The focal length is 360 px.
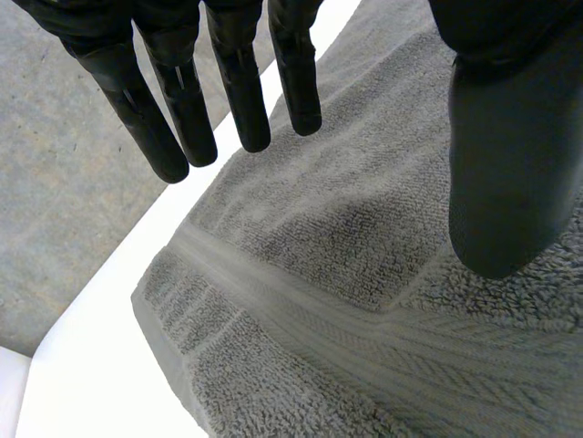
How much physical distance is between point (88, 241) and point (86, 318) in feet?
0.504

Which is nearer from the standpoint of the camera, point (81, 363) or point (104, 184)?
point (81, 363)

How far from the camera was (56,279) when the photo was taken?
58.9cm

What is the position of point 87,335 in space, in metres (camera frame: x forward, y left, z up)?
(0.464, 0.267, -0.148)

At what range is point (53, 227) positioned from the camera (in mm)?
574

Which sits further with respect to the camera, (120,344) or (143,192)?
(143,192)

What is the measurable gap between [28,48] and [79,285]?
14.69 inches

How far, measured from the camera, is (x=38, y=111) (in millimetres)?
539

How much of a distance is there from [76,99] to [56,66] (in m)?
0.051

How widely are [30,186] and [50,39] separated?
223 mm

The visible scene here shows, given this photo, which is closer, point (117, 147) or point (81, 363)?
point (81, 363)

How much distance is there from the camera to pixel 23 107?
1.733ft

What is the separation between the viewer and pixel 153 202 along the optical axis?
0.647 meters

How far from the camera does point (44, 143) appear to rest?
549 mm

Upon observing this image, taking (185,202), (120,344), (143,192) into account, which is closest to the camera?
(120,344)

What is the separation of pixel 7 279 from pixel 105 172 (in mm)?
221

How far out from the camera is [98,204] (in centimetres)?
60.3

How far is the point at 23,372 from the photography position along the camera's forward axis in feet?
1.726

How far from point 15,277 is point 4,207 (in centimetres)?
11.2

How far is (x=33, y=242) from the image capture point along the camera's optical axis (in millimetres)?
564

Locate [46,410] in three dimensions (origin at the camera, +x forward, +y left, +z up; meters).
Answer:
(0.403, 0.279, -0.214)

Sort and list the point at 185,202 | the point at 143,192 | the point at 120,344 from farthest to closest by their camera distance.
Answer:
the point at 143,192 > the point at 185,202 > the point at 120,344

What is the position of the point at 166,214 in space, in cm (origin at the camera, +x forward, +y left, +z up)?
(56.3, 19.9, 1.1)
